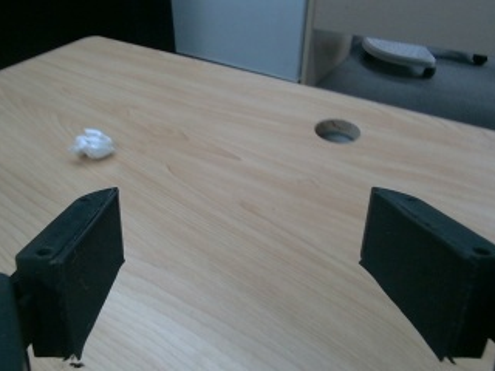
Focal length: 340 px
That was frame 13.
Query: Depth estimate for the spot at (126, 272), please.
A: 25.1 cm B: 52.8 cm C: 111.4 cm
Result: A
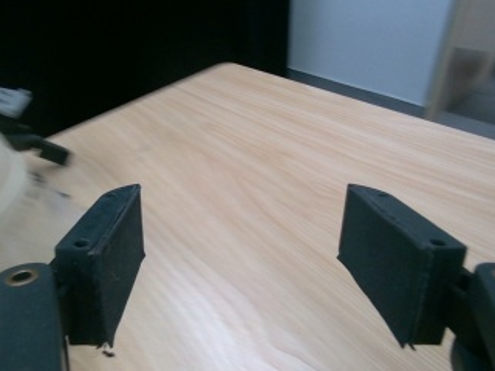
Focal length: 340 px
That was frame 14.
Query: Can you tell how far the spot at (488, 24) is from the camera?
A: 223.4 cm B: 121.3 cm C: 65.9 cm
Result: B
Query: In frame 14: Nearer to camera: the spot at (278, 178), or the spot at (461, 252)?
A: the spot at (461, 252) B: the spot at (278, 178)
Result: A
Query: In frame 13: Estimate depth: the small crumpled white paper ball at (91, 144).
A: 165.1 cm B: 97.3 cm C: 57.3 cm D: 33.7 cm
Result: D
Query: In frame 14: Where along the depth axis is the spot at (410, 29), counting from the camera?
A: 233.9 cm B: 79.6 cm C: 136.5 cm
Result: C
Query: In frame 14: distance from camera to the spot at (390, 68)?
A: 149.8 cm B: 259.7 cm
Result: A
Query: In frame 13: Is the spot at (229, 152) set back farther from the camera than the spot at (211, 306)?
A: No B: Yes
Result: B
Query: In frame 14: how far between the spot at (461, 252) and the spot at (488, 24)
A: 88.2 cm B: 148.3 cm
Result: B
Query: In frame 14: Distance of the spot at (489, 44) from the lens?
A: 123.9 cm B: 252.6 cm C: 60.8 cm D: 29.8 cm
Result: A
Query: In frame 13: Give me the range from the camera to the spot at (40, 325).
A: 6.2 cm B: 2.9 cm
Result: A
